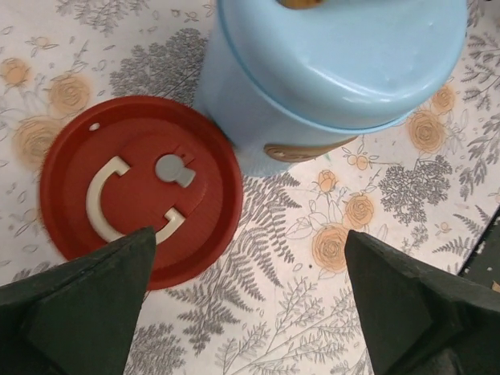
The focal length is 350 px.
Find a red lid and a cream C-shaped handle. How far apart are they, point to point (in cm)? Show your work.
Red lid: at (140, 138), depth ≈ 20.5 cm
Cream C-shaped handle: at (115, 166), depth ≈ 19.9 cm
Offset across the image ≈ 2.1 cm
Depth offset = 20.5 − 19.9 = 0.6 cm
Straight-line distance = √(offset across the image² + depth offset²) = √(2.1² + 0.6²) = 2.2 cm
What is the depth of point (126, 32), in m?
0.267
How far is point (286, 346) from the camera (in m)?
0.274
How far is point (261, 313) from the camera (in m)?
0.272
